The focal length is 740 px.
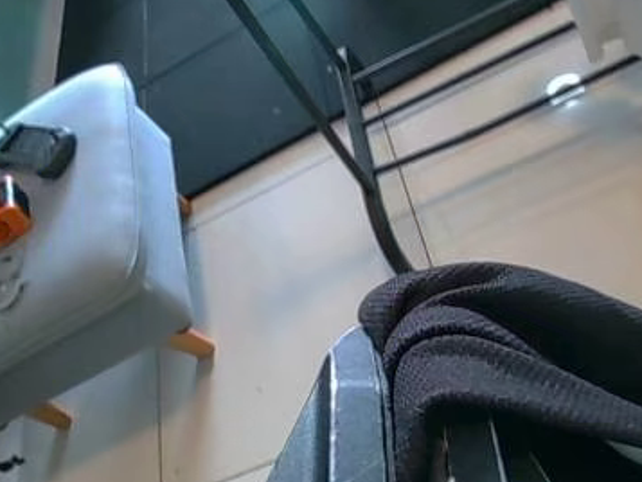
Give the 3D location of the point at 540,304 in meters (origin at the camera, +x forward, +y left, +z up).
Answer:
(0.098, -0.029, -0.009)

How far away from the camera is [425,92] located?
133.9 cm

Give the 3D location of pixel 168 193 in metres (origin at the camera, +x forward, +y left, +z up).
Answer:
(1.253, 0.257, 0.080)

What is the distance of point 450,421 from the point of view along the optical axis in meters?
0.075

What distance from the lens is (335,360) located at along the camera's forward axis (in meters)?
0.088

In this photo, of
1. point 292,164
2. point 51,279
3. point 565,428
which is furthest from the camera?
point 292,164

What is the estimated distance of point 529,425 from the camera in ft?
0.247

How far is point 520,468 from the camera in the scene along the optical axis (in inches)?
2.75

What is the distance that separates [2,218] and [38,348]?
0.193 m

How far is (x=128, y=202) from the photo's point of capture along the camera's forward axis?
1.068 m

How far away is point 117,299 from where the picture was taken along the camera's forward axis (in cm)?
102.2

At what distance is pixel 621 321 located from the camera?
0.099 meters

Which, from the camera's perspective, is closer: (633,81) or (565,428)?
(565,428)

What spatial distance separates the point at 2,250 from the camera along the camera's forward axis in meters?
1.096

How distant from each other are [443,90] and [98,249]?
669 millimetres

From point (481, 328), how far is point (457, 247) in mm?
1074

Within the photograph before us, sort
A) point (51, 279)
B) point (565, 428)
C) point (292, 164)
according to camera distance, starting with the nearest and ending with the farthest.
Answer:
point (565, 428)
point (51, 279)
point (292, 164)

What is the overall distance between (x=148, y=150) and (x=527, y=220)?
2.056ft

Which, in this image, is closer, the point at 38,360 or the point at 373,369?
the point at 373,369

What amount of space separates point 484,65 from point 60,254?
30.50 inches

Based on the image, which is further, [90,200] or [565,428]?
[90,200]

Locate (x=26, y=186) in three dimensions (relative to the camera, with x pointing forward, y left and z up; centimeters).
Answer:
(114.6, 45.2, 8.4)
